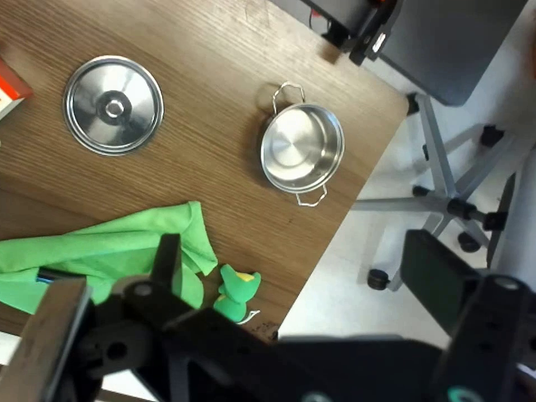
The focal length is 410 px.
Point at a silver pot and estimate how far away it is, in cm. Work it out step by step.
Position in the image: (302, 148)
Edges: (263, 136), (343, 155)
Size in the image = √((343 - 263)² + (155 - 136)²) = 82 px
Actual size ≈ 10.0 cm
Distance = focal length · actual size / size in the image = 410 · 10.0 / 82 = 50.0 cm
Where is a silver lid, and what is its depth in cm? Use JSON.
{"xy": [113, 106], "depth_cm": 42.0}
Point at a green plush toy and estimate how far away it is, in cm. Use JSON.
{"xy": [240, 285], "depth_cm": 51.6}
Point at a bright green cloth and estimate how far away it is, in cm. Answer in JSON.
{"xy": [102, 251], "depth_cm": 43.3}
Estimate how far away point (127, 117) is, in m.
0.426
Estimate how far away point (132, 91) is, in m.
0.421
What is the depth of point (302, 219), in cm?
53.0
